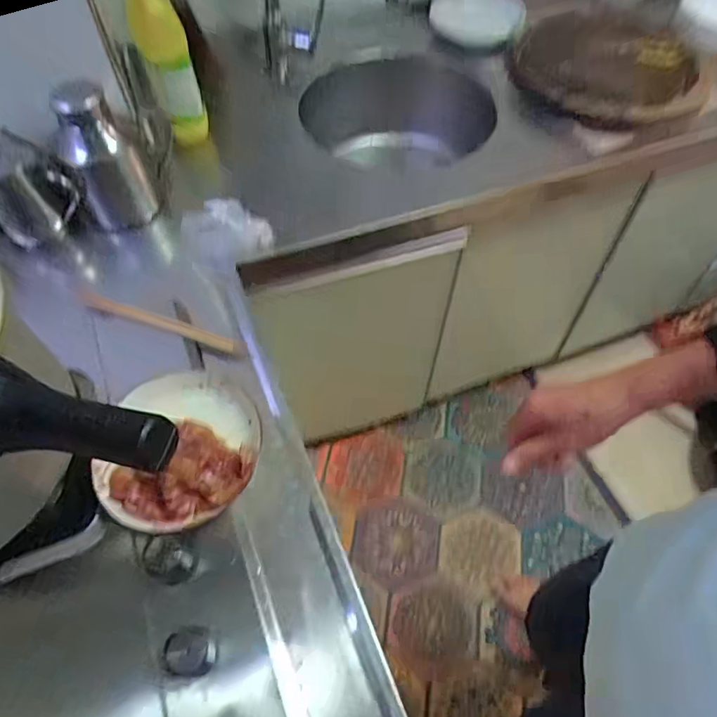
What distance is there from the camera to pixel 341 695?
0.507 metres

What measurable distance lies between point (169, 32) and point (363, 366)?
0.821 m

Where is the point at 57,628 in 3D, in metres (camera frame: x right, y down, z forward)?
(-0.367, 0.329, 0.674)

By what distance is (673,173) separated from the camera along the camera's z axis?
1.065m

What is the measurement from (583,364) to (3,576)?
149.6cm

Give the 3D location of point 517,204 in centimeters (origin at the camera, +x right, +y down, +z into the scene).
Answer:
(27.0, -26.3, 94.3)

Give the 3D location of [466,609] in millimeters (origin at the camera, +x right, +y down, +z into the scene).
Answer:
(254, 592, 1303)

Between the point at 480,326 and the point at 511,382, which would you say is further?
the point at 511,382

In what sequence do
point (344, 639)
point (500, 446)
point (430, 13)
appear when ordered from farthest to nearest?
point (500, 446) → point (430, 13) → point (344, 639)

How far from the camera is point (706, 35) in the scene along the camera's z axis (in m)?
1.040

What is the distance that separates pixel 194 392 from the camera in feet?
2.063

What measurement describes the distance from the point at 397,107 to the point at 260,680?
1.076m

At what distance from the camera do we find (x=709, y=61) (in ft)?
3.338

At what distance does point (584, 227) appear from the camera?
112.5 cm

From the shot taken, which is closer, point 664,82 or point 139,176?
point 139,176

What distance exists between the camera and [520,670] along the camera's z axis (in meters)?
1.235

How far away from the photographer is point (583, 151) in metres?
0.888

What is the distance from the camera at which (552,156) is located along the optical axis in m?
0.904

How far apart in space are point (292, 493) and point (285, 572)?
7.9 centimetres

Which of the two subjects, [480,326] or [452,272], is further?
[480,326]

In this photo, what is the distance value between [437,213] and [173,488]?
0.563m

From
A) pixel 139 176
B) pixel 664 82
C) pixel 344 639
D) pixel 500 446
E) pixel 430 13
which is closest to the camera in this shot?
pixel 344 639

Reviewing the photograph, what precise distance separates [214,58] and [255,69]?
0.083 metres
